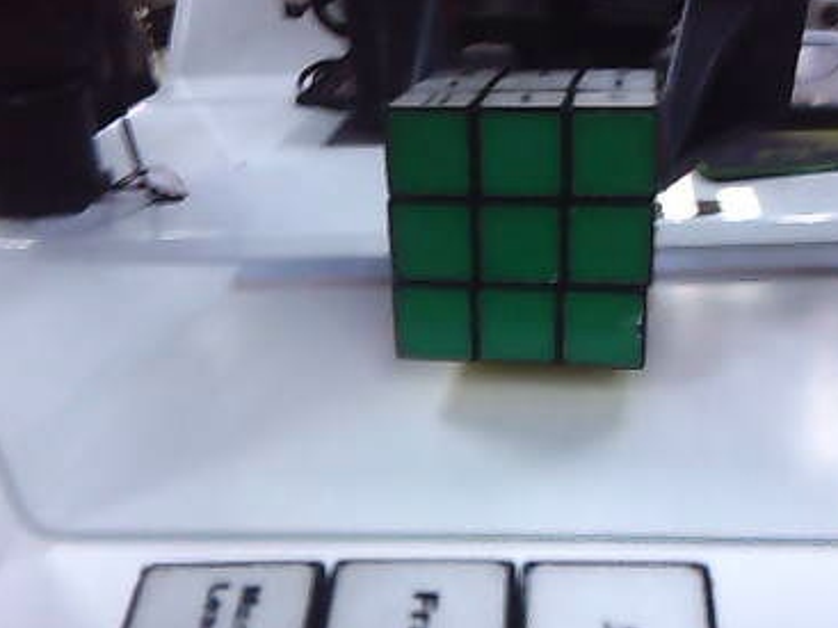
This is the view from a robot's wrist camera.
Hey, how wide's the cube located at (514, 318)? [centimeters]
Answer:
about 1.5 centimeters
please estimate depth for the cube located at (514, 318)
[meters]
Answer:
about 0.208 meters
